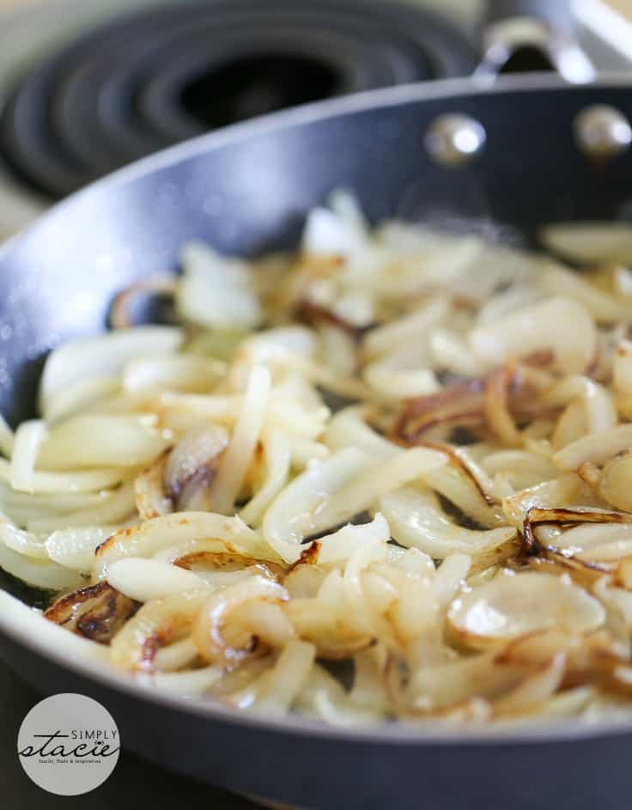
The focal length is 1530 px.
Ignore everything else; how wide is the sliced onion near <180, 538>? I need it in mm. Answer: approximately 11 mm
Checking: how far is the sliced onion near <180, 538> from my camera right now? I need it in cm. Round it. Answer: approximately 43 cm
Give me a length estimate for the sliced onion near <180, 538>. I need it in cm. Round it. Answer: approximately 5 cm
